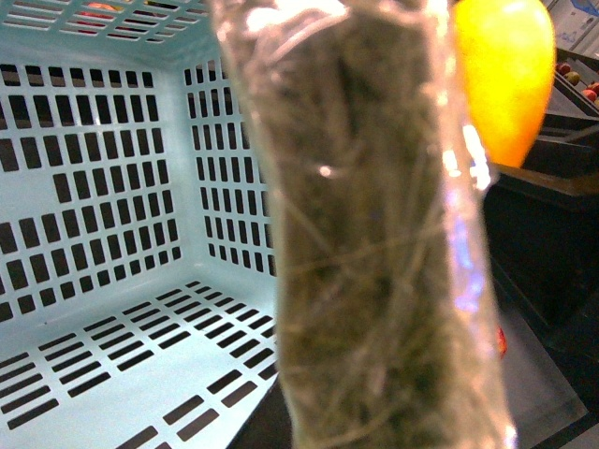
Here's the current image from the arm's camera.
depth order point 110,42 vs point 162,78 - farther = point 162,78
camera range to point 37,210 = 28cm
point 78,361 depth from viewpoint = 26cm
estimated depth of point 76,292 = 30cm
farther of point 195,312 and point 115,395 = point 195,312
